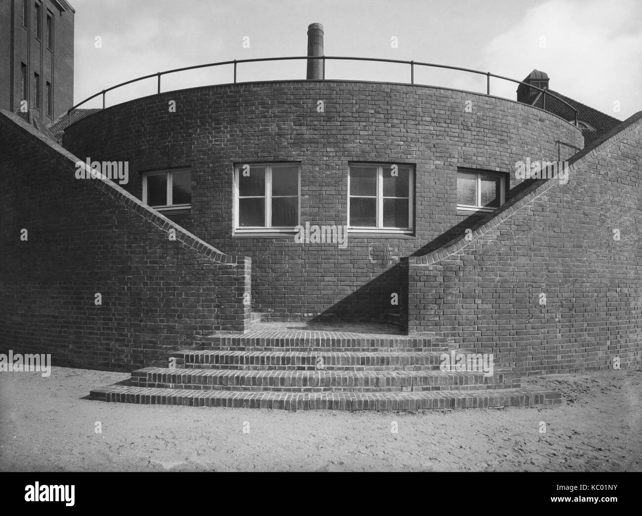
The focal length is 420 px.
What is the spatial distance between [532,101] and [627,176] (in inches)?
675

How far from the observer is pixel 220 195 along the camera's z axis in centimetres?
884

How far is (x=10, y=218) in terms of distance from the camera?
8672mm

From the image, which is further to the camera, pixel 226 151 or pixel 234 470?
pixel 226 151

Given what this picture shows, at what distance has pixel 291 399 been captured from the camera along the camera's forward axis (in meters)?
5.35

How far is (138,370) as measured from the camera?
631 cm

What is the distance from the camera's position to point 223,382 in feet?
19.0

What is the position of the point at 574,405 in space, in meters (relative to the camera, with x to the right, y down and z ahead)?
(3.47, 2.02, 5.79)

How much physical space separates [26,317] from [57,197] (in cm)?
248

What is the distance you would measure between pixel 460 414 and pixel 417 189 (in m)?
4.78

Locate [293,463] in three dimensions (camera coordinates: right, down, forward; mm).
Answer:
(-258, 1901, 3918)

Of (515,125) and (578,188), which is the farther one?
(515,125)

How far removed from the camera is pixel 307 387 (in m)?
5.71

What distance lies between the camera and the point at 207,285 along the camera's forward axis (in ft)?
22.5

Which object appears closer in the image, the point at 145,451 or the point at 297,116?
the point at 145,451

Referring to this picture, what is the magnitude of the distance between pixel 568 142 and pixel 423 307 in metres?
6.79

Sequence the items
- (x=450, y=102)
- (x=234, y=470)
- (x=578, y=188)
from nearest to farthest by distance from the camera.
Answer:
1. (x=234, y=470)
2. (x=578, y=188)
3. (x=450, y=102)

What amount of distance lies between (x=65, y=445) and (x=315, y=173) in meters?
6.16

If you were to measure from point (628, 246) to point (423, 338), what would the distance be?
4837 mm

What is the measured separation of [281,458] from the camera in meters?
4.01

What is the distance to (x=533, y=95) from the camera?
2336 cm

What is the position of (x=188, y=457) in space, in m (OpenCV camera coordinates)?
(-1.24, 1.88, 3.97)

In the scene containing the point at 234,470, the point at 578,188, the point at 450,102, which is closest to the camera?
the point at 234,470
